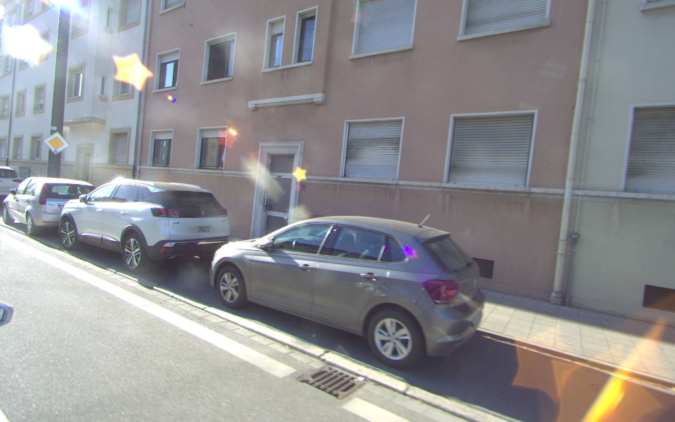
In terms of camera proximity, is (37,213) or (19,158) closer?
(37,213)

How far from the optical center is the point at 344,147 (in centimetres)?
922

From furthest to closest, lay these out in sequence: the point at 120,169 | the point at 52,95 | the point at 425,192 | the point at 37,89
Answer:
1. the point at 37,89
2. the point at 52,95
3. the point at 120,169
4. the point at 425,192

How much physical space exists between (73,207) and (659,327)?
37.1ft

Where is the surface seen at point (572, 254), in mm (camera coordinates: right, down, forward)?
(4320, 600, 6432)

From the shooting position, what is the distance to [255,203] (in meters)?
10.9

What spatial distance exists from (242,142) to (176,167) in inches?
150

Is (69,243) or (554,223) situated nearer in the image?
(554,223)

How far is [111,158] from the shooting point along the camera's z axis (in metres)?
16.5

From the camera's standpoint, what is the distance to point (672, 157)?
5809 millimetres

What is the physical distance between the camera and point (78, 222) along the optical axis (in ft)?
24.2

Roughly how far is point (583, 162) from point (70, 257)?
33.9 ft

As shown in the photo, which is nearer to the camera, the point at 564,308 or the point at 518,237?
the point at 564,308

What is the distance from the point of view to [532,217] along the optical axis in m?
6.77

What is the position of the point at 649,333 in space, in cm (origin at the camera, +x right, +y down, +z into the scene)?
(473, 166, 528)

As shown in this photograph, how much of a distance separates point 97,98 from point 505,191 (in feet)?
60.1

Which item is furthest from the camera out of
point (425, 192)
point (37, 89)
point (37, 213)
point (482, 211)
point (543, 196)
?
point (37, 89)

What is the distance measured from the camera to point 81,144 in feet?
60.1

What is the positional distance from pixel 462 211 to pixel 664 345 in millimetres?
3753

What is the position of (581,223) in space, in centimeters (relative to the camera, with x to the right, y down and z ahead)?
(445, 6, 636)

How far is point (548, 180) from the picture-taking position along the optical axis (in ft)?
21.8

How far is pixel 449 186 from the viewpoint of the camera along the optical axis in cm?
761

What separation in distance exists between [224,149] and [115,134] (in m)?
8.10
